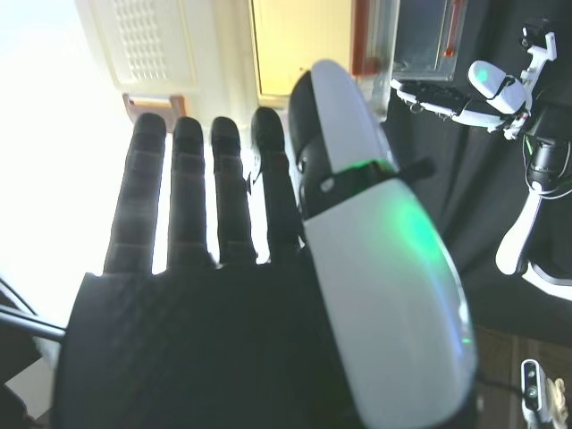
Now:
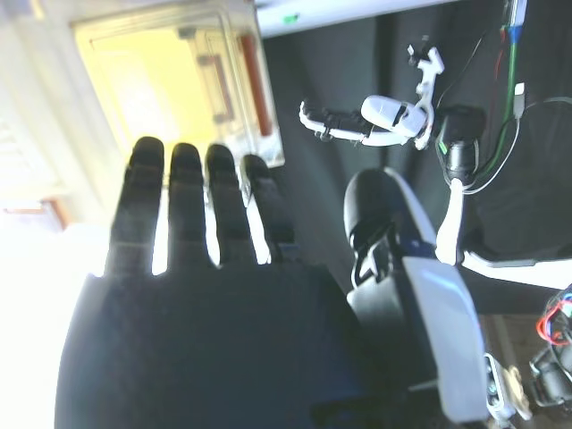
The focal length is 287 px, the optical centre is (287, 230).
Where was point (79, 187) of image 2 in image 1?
[211, 86]
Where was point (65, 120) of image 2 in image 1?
[220, 17]
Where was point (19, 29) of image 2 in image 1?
out of view
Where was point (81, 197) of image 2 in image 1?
[210, 96]
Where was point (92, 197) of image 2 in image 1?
[221, 97]
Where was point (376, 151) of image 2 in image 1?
[453, 142]
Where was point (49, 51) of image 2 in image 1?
out of view
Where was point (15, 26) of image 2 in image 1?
out of view
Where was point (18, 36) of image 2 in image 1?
out of view
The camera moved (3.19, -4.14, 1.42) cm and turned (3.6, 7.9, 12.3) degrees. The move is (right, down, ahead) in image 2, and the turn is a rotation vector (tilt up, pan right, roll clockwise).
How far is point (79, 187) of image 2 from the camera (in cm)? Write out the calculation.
In image 1: (211, 86)
Lens distortion: too large to triangulate
Depth by eye ~ 16.4 cm
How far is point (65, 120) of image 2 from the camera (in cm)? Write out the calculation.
In image 1: (220, 17)
Lens distortion: too large to triangulate
Depth by eye ~ 14.3 cm
